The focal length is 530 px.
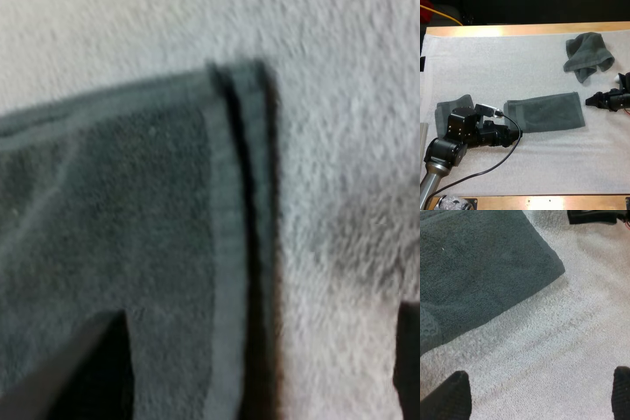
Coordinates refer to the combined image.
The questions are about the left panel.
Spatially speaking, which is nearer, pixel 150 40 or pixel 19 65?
pixel 150 40

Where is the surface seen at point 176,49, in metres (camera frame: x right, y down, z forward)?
(-0.012, -0.060, 0.200)

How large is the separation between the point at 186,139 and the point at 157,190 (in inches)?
1.00

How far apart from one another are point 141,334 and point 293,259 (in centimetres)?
8.5

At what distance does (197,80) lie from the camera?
0.194 m

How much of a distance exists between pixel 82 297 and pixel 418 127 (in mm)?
173

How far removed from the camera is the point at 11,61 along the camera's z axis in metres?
0.286

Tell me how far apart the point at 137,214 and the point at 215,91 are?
0.209ft

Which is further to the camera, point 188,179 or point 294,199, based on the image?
point 188,179

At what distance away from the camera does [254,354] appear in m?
0.183

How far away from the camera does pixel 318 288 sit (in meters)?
0.164

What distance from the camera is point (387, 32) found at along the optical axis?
0.470 feet

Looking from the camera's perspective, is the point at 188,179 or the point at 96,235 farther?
the point at 96,235

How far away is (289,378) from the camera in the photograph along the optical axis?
17.5 centimetres

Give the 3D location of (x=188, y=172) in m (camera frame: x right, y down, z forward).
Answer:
(-0.008, -0.014, 0.199)

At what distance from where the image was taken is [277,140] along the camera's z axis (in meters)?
0.171

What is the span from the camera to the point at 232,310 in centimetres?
18.8

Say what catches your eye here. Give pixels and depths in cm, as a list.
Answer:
- towel (109, 219): 23.4 cm
